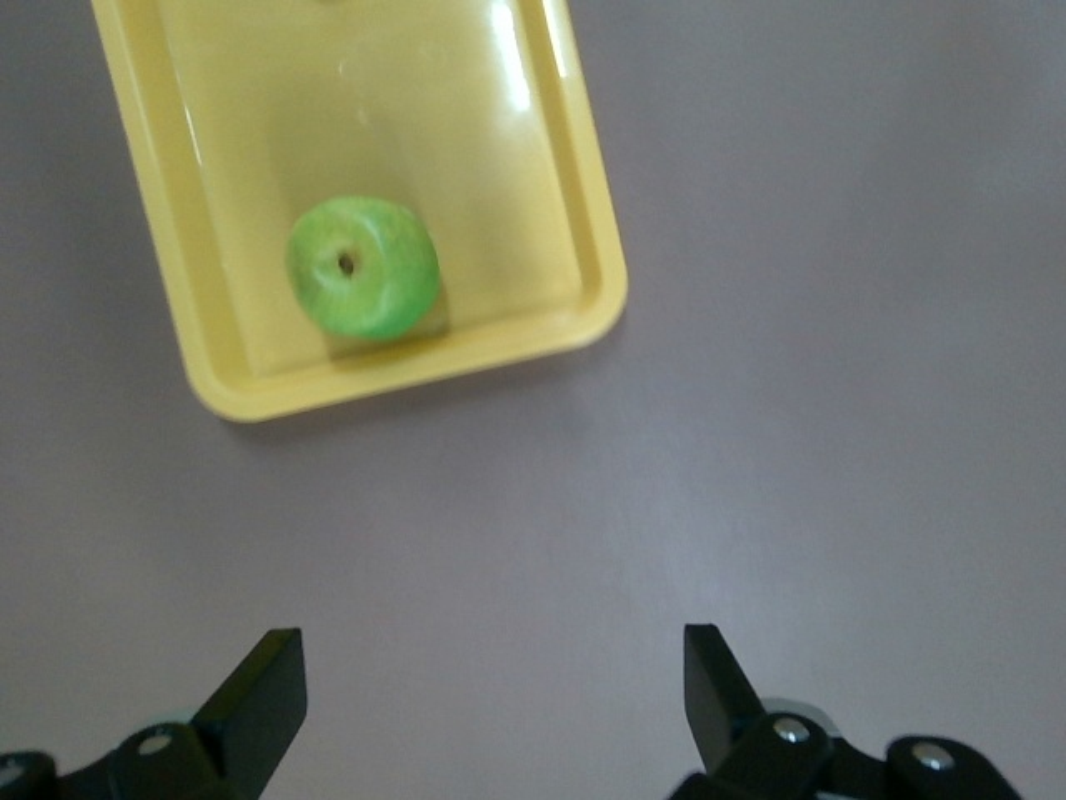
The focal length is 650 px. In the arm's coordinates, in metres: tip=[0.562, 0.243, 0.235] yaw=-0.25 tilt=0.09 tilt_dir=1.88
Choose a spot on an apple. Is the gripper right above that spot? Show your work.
Apple: pixel (360, 259)
Where the gripper would land: (533, 483)
Gap right in the image ≈ -0.082 m
Gap up in the image ≈ 0.126 m
Image right, in the arm's axes = (cos(yaw), sin(yaw)) = (cos(-0.25), sin(-0.25)) = (0.969, -0.247)
Image up, in the arm's axes = (-sin(yaw), cos(yaw)) = (0.247, 0.969)
Move = gap right · image right + gap up · image up = -0.082 · (0.969, -0.247) + 0.126 · (0.247, 0.969) = (-0.048, 0.142) m
Goal = tip + move = (0.562, 0.243) + (-0.048, 0.142) = (0.514, 0.385) m
Distance to move = √((-0.048)² + 0.142²) = 0.150 m
Lined up (within 0.02 m)? 0.150 ≥ 0.02, so no
